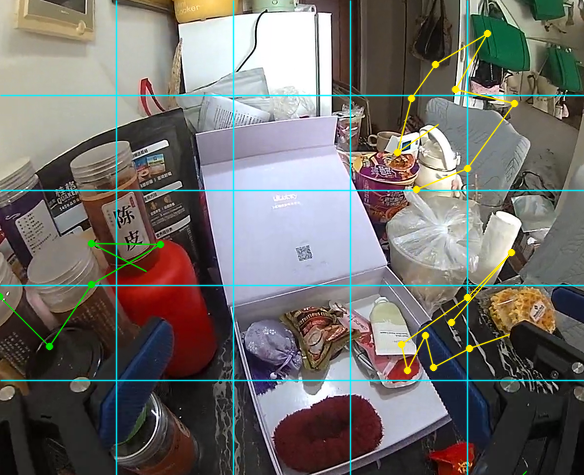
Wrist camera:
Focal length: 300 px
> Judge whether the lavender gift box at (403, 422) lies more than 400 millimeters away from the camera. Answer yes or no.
No.
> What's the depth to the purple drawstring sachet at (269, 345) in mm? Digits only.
329
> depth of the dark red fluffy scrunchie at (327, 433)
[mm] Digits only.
238
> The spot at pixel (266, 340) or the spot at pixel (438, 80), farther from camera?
spot at pixel (438, 80)
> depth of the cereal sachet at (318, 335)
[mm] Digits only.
324
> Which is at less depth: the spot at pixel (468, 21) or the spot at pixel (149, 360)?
spot at pixel (149, 360)
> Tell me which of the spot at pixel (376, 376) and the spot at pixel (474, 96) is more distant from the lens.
spot at pixel (474, 96)
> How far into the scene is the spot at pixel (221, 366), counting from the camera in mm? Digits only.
351
